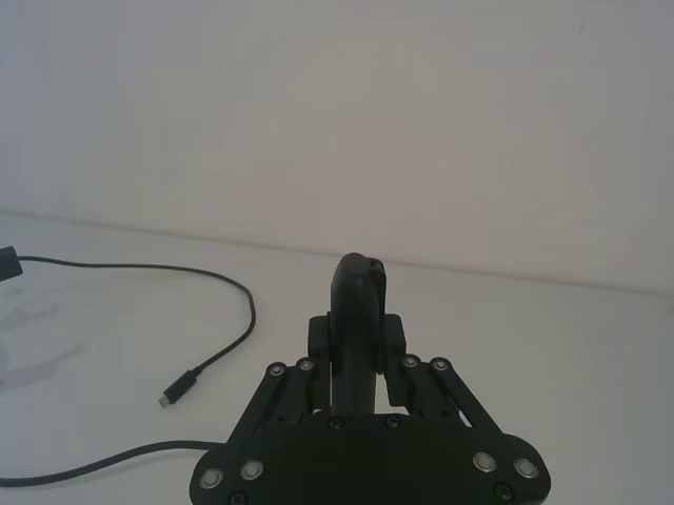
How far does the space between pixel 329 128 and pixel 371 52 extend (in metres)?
0.102

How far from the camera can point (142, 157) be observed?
601 millimetres

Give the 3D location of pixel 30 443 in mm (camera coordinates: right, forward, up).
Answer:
(-204, 271, -127)

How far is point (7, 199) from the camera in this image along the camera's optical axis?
70.1 centimetres

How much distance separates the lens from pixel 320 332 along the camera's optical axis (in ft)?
0.537

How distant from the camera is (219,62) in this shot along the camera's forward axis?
511 millimetres

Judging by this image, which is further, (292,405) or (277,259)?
(277,259)

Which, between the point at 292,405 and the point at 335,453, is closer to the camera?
the point at 335,453

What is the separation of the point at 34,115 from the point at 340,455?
2.390ft

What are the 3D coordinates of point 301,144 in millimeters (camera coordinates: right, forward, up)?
(-48, 537, 140)

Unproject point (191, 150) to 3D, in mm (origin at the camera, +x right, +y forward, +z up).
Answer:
(-207, 578, 142)

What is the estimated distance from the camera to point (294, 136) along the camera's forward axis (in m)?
0.534

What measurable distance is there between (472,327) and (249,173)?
1.173 feet

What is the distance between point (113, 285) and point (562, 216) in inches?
20.90

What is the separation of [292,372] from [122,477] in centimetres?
18.8

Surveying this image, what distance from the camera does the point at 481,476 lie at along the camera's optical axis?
9.5 centimetres

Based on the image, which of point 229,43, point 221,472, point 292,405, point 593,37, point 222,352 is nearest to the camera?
point 221,472

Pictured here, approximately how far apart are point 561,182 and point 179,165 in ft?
1.662

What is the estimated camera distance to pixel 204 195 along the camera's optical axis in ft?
1.990

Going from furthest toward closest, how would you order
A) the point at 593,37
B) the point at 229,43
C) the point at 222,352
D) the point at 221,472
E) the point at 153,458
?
1. the point at 229,43
2. the point at 593,37
3. the point at 222,352
4. the point at 153,458
5. the point at 221,472

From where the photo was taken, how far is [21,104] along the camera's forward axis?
0.607 meters

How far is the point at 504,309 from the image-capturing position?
0.422 meters

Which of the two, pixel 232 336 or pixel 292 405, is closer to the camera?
pixel 292 405
